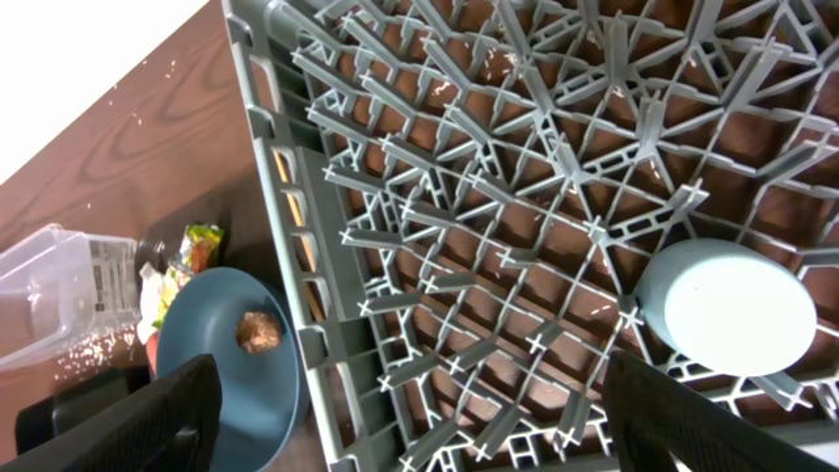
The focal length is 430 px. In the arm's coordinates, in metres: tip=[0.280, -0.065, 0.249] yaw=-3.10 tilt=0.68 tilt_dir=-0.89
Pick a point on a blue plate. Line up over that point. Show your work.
Blue plate: at (264, 387)
Going straight down, the gripper lands at: (561, 311)
Error right in the image ≈ -0.302 m
Error up in the image ≈ -0.092 m
Image right, in the arm's axes = (cos(yaw), sin(yaw)) = (cos(-3.10), sin(-3.10)) = (-0.999, -0.042)
Image up, in the arm's axes = (-sin(yaw), cos(yaw)) = (0.042, -0.999)
Move = error right × image right + error up × image up = -0.302 × (-0.999, -0.042) + (-0.092) × (0.042, -0.999) = (0.298, 0.105) m
Goal = tip + move = (0.280, -0.065) + (0.298, 0.105) = (0.578, 0.040) m
Length of the move = √(0.298² + 0.105²) = 0.316 m
Lined up to begin with (within 0.02 m)? 0.316 ≥ 0.02, so no
